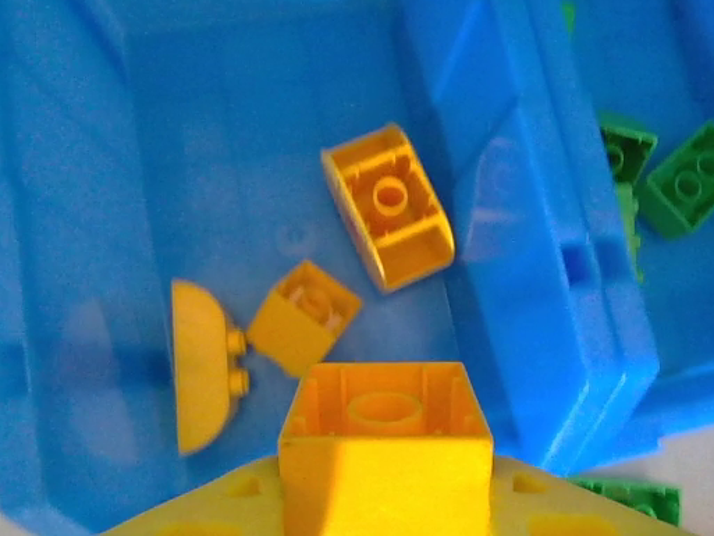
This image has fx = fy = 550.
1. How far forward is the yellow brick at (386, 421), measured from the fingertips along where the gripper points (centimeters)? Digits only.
0.5
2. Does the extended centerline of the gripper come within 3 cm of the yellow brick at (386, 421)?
Yes
